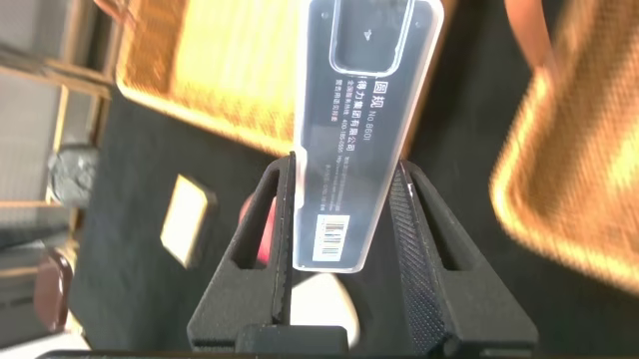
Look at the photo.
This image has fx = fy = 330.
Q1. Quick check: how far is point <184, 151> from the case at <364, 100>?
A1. 40.0 cm.

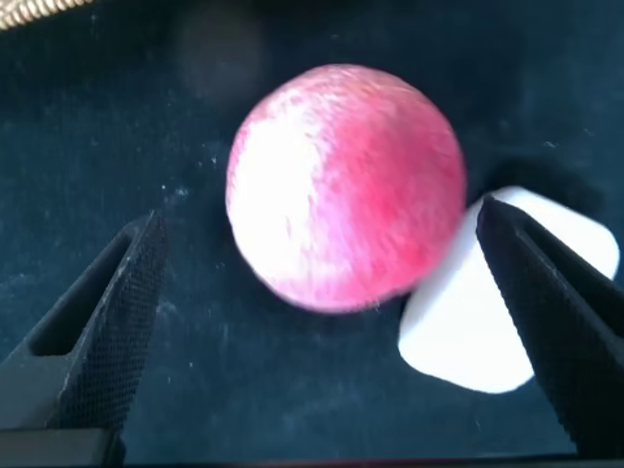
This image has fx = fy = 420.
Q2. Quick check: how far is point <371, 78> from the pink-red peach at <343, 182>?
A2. 3.2 cm.

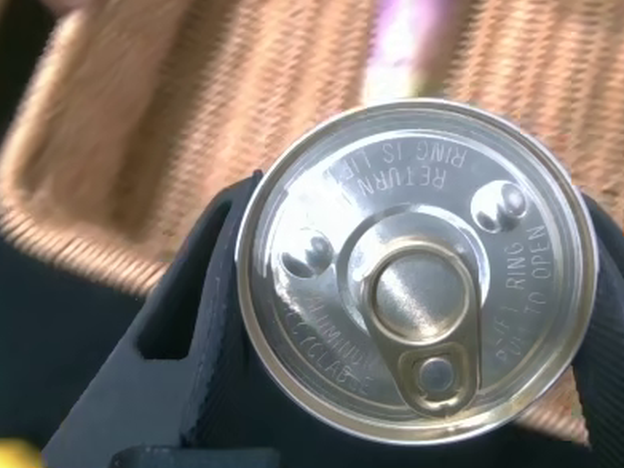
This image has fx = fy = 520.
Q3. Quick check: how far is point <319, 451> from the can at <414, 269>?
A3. 17.1 cm.

